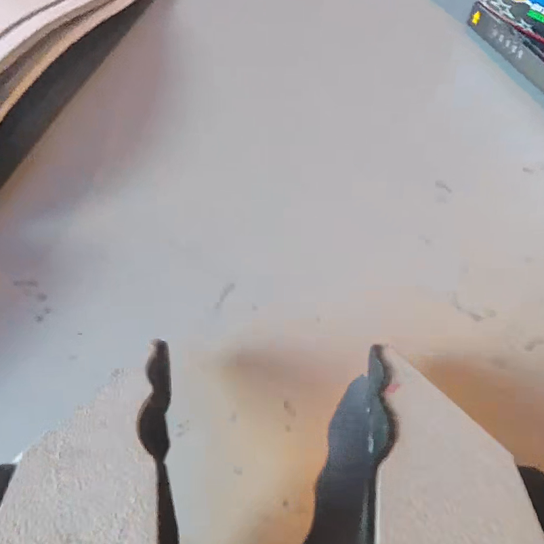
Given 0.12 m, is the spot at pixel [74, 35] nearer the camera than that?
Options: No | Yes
No
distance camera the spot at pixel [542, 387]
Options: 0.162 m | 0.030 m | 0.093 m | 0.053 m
0.162 m
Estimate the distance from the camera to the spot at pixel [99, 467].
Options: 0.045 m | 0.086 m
0.086 m
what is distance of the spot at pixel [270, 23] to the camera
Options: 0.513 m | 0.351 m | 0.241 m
0.241 m
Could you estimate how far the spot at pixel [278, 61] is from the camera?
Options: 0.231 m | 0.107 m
0.231 m
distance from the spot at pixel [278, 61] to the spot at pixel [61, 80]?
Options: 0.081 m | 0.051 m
0.081 m
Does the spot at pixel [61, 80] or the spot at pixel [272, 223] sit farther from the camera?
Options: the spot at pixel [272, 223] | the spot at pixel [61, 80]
the spot at pixel [61, 80]
